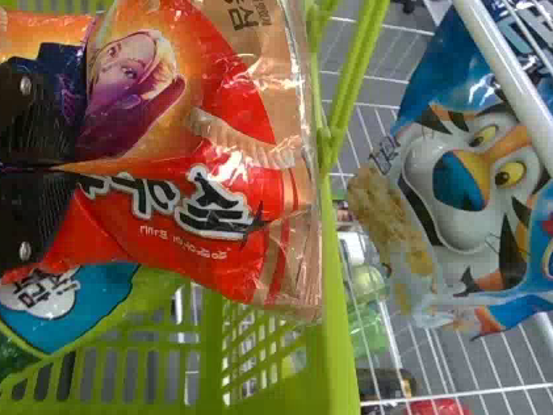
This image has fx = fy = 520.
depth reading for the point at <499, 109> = 411 mm.
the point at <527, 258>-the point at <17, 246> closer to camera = The point at <17, 246>.
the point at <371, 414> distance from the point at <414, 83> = 337 mm.
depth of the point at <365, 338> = 707 mm.
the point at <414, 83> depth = 503 mm.
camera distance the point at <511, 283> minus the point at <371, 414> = -149 mm.
